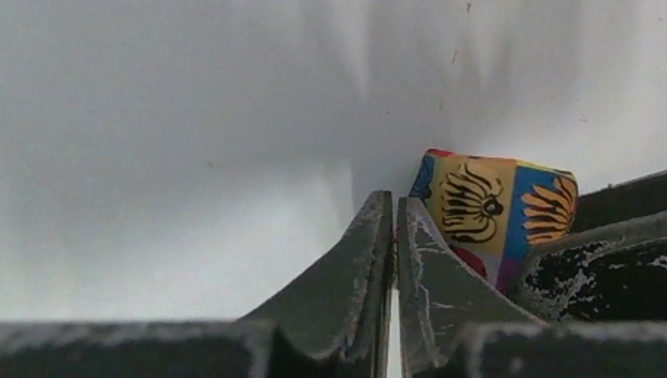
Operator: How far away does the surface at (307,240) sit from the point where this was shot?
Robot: ~15.9 centimeters.
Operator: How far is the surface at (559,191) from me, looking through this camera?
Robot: ~14.7 centimeters.
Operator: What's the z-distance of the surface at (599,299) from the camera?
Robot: ~11.9 centimeters.
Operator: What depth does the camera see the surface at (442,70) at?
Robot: ~17.3 centimeters.
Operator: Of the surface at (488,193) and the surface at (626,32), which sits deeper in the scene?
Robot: The surface at (626,32).
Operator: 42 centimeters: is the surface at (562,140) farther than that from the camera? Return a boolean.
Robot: False
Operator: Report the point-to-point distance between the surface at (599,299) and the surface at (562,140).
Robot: ~9.1 centimeters.
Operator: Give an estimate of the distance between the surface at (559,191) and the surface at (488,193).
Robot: ~1.8 centimeters.
